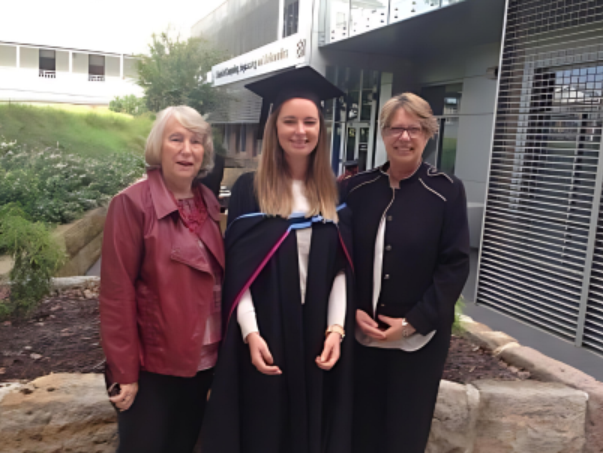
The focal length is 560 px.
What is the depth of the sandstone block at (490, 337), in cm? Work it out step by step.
Endpoints: (463, 321), (514, 347)
Physical size ≈ 40.2 cm
Size in the image = √((514 − 463)² + (347 − 321)²) = 57 px
Depth = focal length × physical size / size in the image = 560 × 40.2 / 57 = 394.9 cm
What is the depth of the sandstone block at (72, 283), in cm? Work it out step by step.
Endpoints: (51, 284), (100, 281)
Physical size ≈ 38.8 cm
Size in the image = √((100 − 51)² + (284 − 281)²) = 49 px
Depth = focal length × physical size / size in the image = 560 × 38.8 / 49 = 443.4 cm
